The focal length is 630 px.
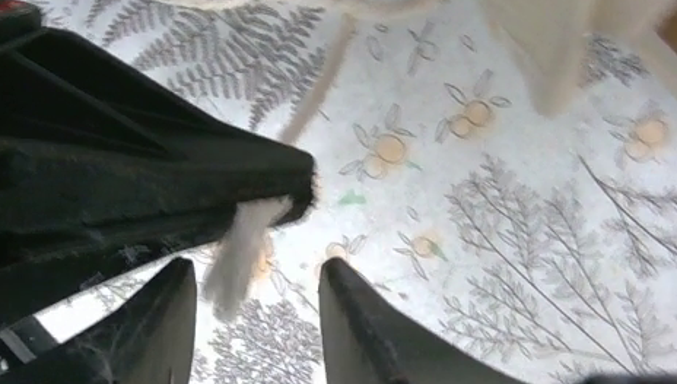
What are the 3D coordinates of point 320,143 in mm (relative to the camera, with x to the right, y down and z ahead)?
(-9, -20, 269)

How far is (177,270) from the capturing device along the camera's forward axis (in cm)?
12.8

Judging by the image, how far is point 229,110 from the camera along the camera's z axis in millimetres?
274

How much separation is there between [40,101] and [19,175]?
0.120 ft

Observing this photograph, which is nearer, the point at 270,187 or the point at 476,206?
the point at 270,187

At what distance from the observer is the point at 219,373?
0.985 feet

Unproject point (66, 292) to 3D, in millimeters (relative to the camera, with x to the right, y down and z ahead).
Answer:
(-59, 22, 130)

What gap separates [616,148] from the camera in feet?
0.812

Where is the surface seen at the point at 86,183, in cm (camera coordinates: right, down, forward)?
(-5.1, -0.2, 12.2)

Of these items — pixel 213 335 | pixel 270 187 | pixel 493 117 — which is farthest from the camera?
pixel 213 335

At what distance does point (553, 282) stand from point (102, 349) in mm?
212

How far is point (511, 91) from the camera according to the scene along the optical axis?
250 millimetres

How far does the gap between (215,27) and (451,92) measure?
0.338ft

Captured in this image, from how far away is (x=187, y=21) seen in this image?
10.63 inches

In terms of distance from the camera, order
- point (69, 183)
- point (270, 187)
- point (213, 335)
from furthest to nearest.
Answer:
point (213, 335), point (270, 187), point (69, 183)

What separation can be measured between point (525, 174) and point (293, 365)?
0.132m

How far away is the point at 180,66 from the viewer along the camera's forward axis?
275 millimetres

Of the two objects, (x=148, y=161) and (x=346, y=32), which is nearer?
(x=148, y=161)

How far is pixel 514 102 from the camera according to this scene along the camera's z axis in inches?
9.88

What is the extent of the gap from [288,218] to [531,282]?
0.137 m

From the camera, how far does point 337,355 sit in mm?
121

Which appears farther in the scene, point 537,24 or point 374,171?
point 374,171

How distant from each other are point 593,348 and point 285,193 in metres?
0.167
